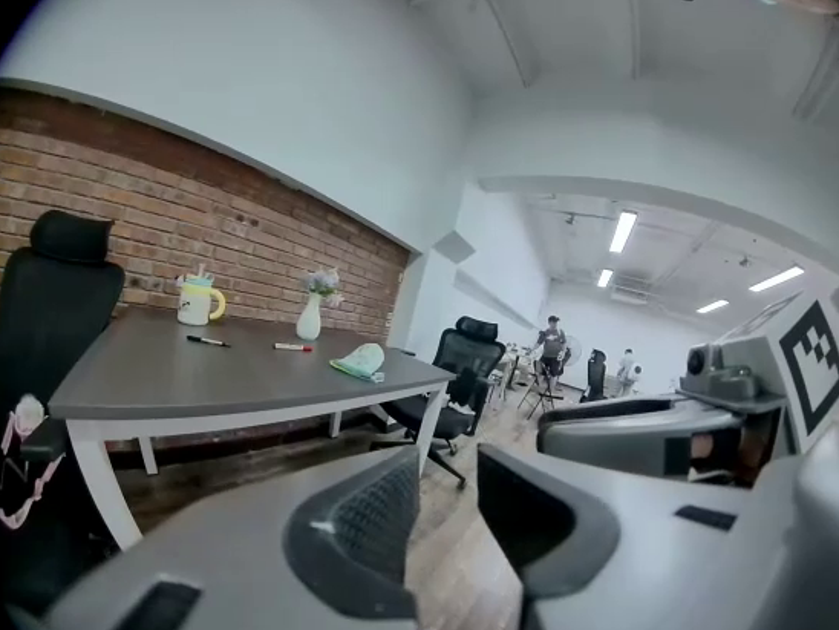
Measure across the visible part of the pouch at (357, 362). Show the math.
Actual span ≈ 17.6 cm
Endpoints: (329, 362), (383, 362)
Span in the image = 383 - 329 = 54 px
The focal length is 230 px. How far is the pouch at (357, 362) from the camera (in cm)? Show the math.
Depth = focal length × actual span / span in the image = 230 × 17.6 / 54 = 75.0 cm
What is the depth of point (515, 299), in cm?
374.4
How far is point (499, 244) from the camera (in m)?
2.777
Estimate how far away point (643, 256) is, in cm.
339.5
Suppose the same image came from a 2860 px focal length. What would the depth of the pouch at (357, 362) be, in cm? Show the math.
Depth = focal length × actual span / span in the image = 2860 × 17.6 / 54 = 932.1 cm
